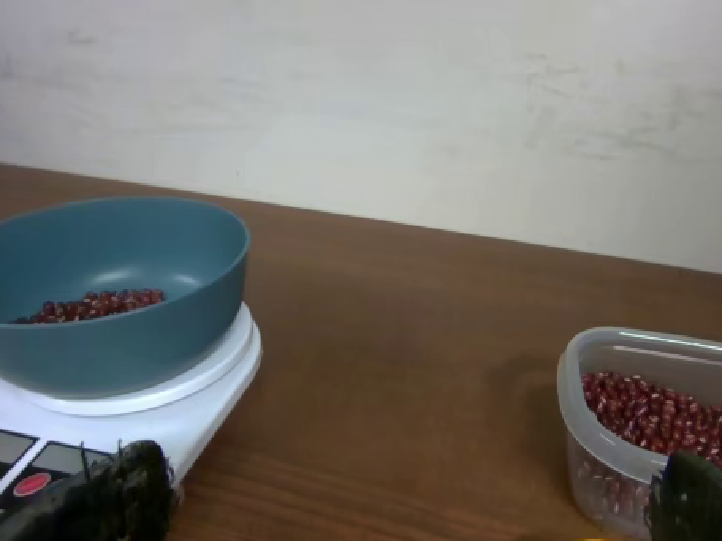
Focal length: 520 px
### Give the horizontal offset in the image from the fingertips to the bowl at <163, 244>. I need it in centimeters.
left by 19.5 centimeters

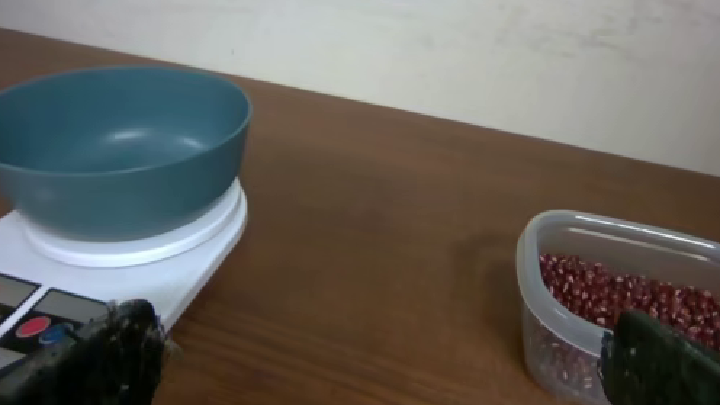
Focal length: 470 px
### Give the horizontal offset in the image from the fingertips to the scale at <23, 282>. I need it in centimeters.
left by 22.1 centimeters

